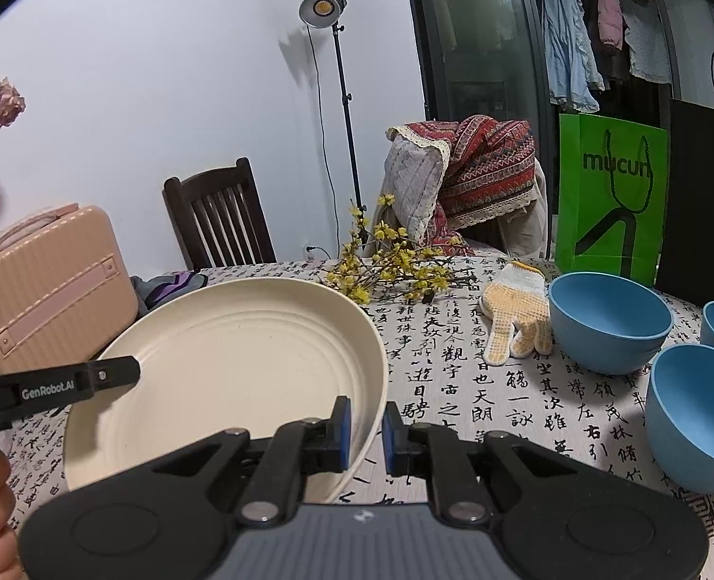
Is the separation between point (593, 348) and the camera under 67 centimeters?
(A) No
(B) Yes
(B)
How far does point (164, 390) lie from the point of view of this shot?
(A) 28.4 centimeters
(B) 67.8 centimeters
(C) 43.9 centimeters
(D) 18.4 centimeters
(D)
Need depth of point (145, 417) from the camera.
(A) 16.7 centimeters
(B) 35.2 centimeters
(A)
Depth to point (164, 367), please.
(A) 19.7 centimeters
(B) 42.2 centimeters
(A)
